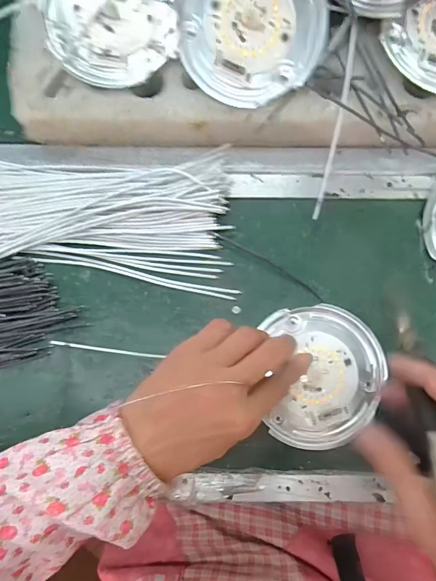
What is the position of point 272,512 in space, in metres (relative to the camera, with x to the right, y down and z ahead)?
(0.056, 0.227, 0.353)

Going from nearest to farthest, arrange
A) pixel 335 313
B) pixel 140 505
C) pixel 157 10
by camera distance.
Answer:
1. pixel 140 505
2. pixel 335 313
3. pixel 157 10

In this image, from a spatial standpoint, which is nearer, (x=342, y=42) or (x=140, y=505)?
(x=140, y=505)

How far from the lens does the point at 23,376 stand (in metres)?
0.288

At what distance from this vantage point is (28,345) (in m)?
0.296

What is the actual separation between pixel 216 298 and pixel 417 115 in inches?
8.21

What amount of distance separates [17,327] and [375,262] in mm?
279

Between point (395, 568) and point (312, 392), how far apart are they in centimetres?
22.6

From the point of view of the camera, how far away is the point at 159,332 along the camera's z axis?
0.972 feet

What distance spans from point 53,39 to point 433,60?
280 millimetres

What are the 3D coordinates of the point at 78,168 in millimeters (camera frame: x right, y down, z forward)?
(-108, -92, 326)

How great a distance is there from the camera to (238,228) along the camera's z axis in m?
0.311

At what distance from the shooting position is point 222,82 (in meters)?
0.308

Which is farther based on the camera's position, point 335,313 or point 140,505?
point 335,313

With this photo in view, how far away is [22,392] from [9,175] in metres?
0.166

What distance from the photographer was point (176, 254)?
312 millimetres

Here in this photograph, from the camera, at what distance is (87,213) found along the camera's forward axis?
0.306 metres

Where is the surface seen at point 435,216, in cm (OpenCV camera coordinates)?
(17.5, -5.7, 30.5)

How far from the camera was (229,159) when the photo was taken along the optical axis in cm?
32.8

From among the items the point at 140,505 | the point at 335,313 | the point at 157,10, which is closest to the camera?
the point at 140,505

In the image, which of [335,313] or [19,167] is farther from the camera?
[19,167]

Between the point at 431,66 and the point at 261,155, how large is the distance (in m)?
0.138

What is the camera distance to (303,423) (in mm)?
265
